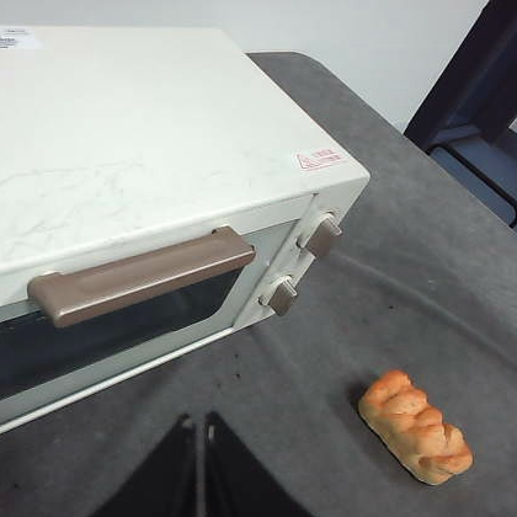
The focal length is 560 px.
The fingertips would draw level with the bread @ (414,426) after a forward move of 32 centimetres.
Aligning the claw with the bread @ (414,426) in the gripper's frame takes 19 centimetres right and 21 centimetres down.
